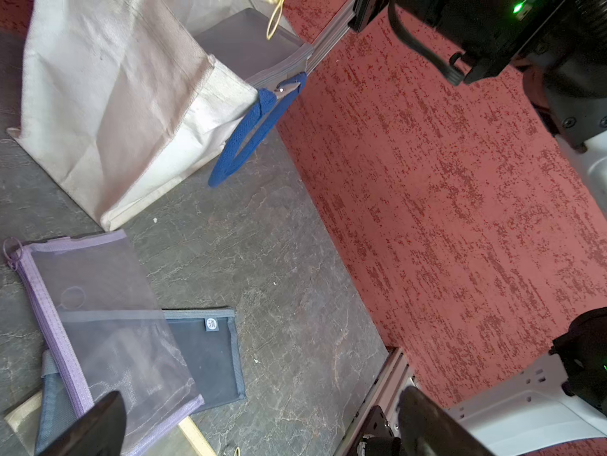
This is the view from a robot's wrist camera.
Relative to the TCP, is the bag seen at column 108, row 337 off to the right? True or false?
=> False.
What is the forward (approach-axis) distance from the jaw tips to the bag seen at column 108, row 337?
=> 16.2 centimeters.
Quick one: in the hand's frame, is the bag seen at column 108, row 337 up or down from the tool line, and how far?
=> Down 12.9 centimeters.
